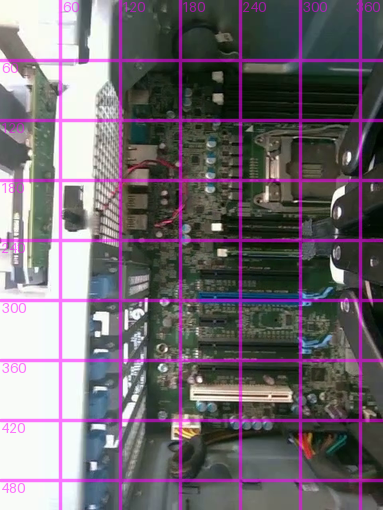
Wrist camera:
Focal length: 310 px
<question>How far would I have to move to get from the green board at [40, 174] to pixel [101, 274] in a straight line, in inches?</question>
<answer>4.4 inches</answer>
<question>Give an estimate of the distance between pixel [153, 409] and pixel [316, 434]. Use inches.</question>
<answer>5.5 inches</answer>
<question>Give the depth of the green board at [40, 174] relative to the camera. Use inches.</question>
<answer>9.0 inches</answer>
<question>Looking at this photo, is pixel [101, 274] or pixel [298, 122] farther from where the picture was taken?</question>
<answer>pixel [298, 122]</answer>
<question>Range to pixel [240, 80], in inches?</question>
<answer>11.4 inches</answer>
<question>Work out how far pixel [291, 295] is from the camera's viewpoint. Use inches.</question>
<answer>10.8 inches</answer>
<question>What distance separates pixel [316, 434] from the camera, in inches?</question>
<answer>10.0 inches</answer>
